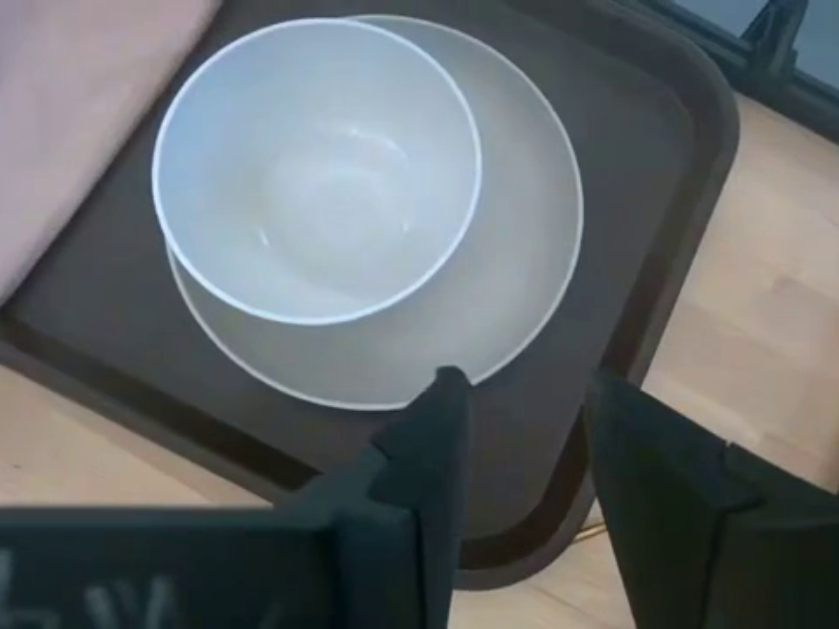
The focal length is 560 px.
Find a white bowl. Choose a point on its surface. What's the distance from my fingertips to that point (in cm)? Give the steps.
Where the fingertips would meet: pixel (519, 408), depth ≈ 10.9 cm
White bowl: pixel (318, 147), depth ≈ 31.0 cm
Forward = object depth - fingertip depth = 31.0 - 10.9 = 20.1 cm
Right of the fingertips ≈ -9.1 cm
Down from the fingertips ≈ -11.0 cm
Distance = √(forward² + right² + down²) = √(20.1² + (-9.1)² + (-11.0)²) = 24.7 cm
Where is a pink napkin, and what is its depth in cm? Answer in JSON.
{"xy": [39, 72], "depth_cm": 34.2}
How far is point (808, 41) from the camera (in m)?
0.368
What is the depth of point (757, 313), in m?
0.338
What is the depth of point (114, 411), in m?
0.294
